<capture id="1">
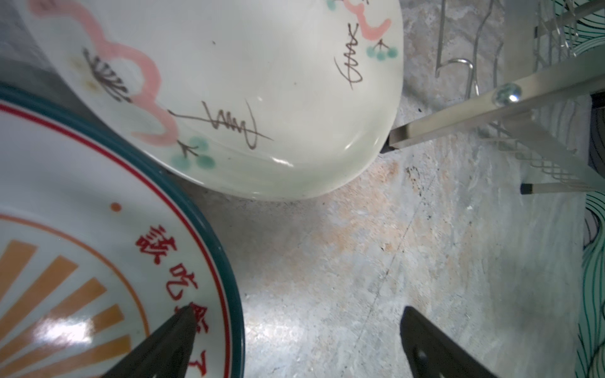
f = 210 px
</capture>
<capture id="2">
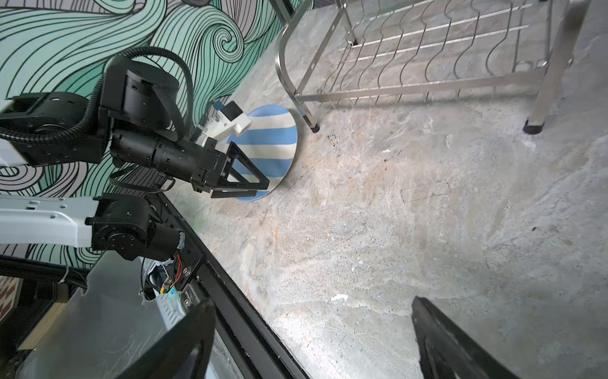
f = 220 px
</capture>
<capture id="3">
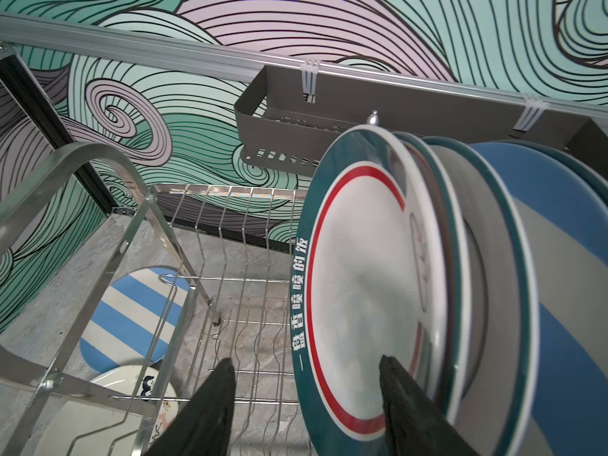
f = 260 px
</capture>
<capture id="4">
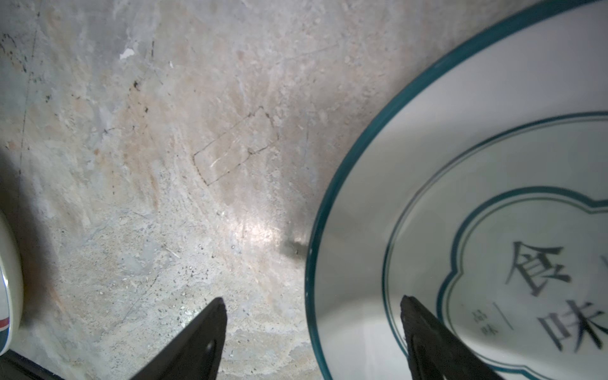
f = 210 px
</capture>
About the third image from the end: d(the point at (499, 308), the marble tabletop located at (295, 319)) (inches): 8.4
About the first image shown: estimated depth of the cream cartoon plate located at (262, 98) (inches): 4.7
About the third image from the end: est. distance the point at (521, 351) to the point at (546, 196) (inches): 5.5
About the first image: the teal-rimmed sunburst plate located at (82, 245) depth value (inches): 3.2
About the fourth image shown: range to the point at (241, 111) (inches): 4.4
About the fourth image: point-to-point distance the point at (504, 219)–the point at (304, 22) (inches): 4.7
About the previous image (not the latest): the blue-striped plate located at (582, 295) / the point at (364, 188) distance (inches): 4.5
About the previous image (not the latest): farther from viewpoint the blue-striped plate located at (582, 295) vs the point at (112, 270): point at (112, 270)
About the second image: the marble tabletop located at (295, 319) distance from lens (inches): 11.1
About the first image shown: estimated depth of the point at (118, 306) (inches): 3.4
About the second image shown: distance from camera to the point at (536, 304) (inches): 7.1
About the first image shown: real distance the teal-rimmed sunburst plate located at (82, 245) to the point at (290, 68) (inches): 5.0
